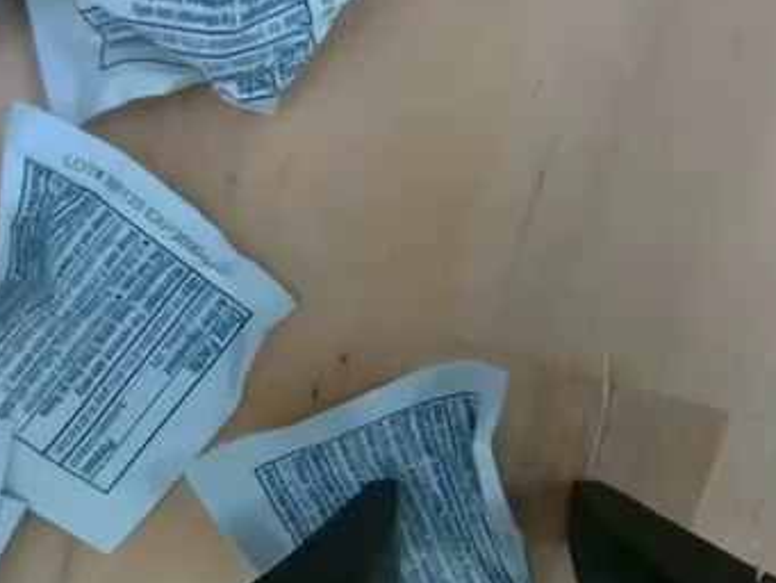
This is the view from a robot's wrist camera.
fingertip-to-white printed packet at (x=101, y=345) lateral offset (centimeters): 5.6 left
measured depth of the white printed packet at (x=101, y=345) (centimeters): 10.2
